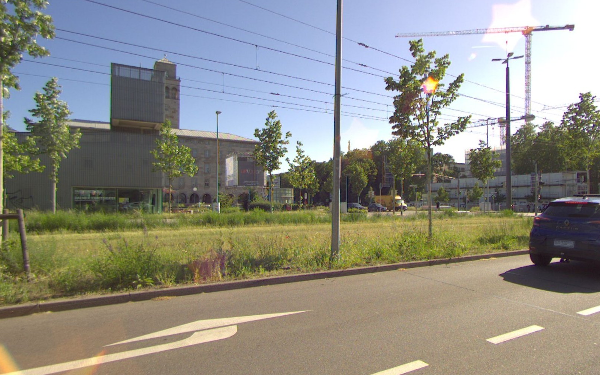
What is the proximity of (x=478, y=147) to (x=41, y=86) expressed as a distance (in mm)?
30441

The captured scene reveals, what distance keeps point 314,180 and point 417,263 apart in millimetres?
58401

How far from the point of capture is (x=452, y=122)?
1110cm

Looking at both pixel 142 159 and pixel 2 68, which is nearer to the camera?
pixel 2 68

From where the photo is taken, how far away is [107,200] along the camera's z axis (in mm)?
33259

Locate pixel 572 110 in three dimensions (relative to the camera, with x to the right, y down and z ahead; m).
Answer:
(11.90, -3.23, 16.14)

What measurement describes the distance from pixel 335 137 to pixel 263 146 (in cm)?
1213

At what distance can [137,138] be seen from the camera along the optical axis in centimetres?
3448

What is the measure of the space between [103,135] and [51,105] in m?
19.3

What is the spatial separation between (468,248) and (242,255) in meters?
5.83

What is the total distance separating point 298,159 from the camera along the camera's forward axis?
3706cm

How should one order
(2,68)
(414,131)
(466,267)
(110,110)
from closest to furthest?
1. (2,68)
2. (466,267)
3. (414,131)
4. (110,110)

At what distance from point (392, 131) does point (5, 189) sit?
32.7 meters

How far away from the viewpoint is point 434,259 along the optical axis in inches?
322

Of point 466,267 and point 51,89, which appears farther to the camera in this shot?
point 51,89

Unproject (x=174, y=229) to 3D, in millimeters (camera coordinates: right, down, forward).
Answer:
(-4458, 1434, 13144)

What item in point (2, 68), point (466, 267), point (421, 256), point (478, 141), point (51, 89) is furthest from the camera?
point (478, 141)

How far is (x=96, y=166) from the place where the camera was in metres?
32.9

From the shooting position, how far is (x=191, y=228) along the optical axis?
1398 centimetres

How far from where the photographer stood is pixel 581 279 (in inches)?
264

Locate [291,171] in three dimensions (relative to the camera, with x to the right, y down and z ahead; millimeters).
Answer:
(-837, -1567, 36931)

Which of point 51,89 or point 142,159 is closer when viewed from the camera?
point 51,89

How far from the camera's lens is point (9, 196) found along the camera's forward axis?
3001cm
